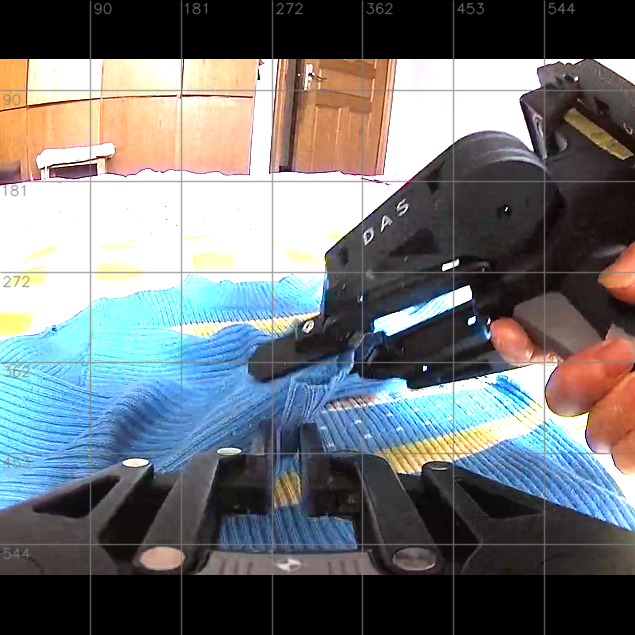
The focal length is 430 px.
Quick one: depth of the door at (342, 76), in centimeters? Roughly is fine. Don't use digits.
Two hundred sixty-six centimetres.
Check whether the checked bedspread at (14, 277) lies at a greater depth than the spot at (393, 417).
Yep.
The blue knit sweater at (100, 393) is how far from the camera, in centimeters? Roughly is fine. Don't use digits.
Twenty-three centimetres.
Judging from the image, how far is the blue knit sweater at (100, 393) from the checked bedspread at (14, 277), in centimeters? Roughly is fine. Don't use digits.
Twenty-eight centimetres.
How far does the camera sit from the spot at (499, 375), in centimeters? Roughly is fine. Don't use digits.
Thirty-three centimetres.
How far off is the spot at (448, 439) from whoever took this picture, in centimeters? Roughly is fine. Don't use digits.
Twenty-six centimetres.
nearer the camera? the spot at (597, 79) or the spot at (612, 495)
The spot at (597, 79).
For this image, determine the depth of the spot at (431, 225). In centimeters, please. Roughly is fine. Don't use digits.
Thirteen centimetres.
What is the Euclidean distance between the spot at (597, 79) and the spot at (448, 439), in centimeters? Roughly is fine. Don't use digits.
Twenty-two centimetres.
